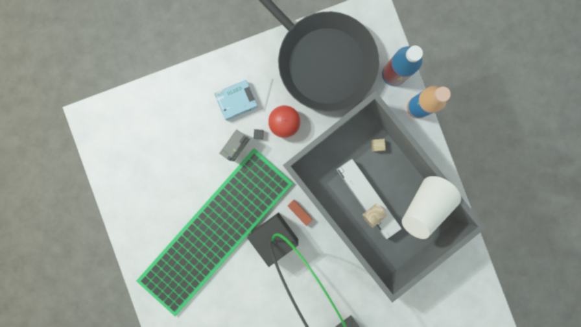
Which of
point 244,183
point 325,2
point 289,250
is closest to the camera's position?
point 289,250

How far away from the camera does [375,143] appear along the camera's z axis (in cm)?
100.0

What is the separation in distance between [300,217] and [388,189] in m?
0.225

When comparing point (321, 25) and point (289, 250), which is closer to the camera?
point (289, 250)

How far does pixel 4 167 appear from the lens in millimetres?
1832

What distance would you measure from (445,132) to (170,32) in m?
1.273

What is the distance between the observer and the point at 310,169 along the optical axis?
102.8 cm

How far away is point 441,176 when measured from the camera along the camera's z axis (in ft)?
2.973

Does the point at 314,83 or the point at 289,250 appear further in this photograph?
the point at 314,83

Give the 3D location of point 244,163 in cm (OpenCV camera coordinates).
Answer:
(-11.3, -0.1, 102.0)

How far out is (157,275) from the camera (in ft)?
3.328

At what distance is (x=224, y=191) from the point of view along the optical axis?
1.016 meters

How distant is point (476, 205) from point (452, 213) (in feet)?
2.912

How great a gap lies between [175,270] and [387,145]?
1.963 ft

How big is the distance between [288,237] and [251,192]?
0.513 feet

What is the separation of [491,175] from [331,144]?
108.7cm

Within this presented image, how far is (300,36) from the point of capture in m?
1.026

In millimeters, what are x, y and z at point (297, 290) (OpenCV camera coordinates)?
(18, 310, 1025)

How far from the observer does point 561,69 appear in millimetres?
1803

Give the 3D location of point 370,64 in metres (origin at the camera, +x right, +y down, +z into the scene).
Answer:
(0.194, -0.239, 1.012)

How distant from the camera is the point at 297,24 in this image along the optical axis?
99.8 cm

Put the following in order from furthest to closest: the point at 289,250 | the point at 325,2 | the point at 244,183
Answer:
1. the point at 325,2
2. the point at 244,183
3. the point at 289,250
